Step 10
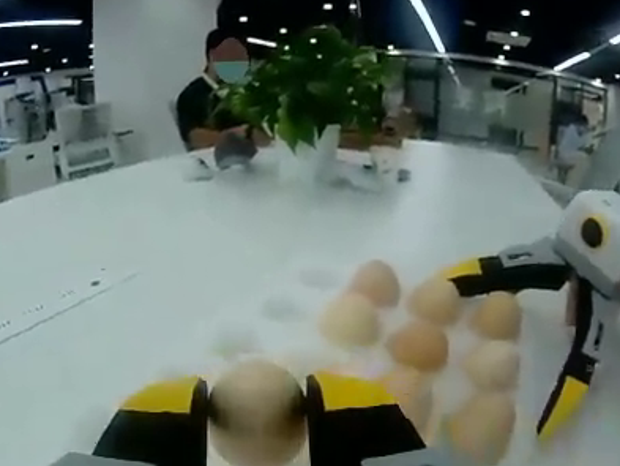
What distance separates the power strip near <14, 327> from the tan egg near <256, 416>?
0.282 m.
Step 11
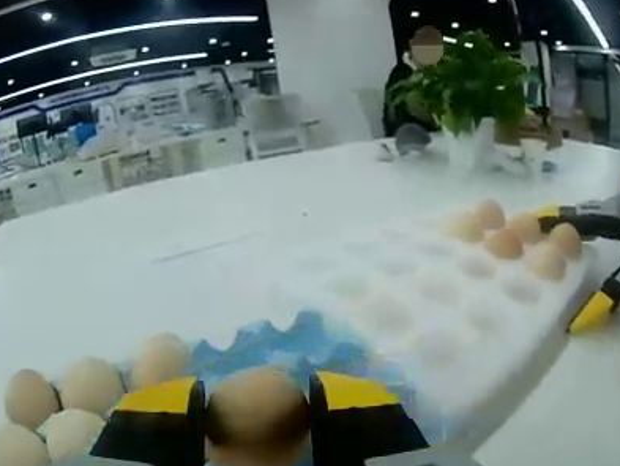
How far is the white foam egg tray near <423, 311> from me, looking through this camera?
0.229 m.
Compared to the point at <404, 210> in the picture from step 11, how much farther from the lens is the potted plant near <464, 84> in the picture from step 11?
0.116 m.
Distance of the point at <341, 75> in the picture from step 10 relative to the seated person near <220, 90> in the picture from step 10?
0.289 m.
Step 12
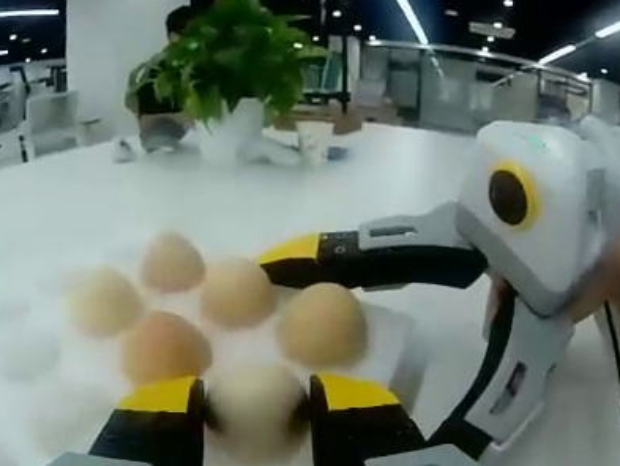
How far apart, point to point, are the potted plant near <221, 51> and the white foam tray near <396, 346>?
0.533 m.
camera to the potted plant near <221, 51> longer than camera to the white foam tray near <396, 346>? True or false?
True.
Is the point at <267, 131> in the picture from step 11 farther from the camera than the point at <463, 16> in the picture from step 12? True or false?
False.
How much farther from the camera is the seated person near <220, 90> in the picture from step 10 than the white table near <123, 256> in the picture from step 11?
0.269 m.
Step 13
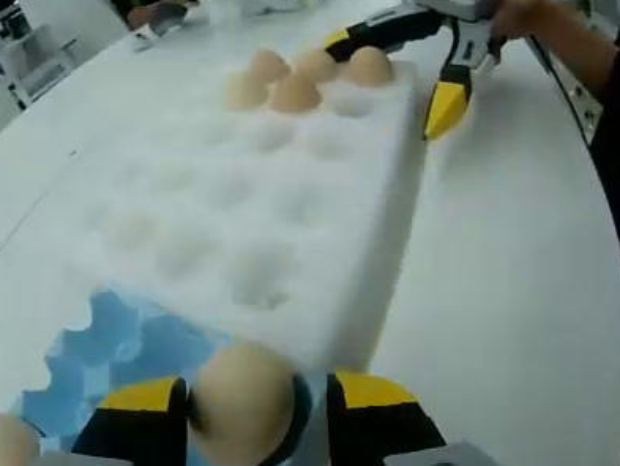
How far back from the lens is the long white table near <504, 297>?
0.165 m.
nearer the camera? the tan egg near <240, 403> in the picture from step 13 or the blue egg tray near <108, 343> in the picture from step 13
The tan egg.
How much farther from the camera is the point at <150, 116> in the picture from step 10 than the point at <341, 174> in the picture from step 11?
1.925 m.
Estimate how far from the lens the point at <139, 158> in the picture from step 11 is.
2.528 m.
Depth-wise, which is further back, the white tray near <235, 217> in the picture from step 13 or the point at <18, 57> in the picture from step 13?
The point at <18, 57> in the picture from step 13.
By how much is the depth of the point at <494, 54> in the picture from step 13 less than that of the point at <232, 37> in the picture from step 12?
0.277 m.
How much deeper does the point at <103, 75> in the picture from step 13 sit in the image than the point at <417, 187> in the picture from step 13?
0.380 m.
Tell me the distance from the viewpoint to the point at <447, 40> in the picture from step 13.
0.403 m.
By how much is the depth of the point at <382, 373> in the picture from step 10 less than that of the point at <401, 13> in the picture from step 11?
3.472 m.
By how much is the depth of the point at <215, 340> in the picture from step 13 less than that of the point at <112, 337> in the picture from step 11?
0.121 m.
